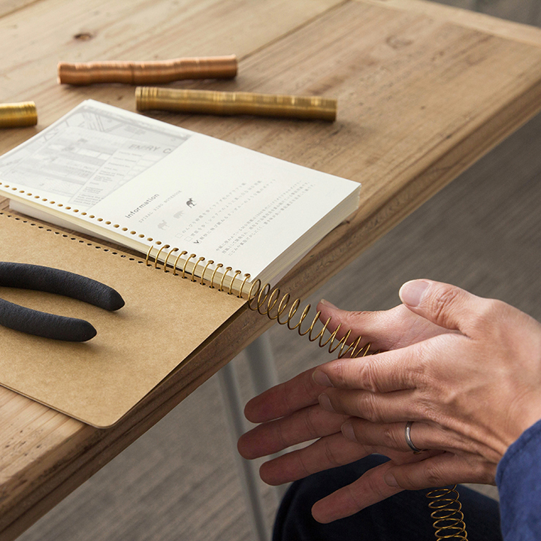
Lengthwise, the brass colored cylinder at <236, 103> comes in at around 141 millimetres.
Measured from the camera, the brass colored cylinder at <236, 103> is 807 millimetres away.
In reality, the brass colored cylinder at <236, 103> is 15 millimetres wide.
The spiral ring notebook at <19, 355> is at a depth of 612 millimetres.
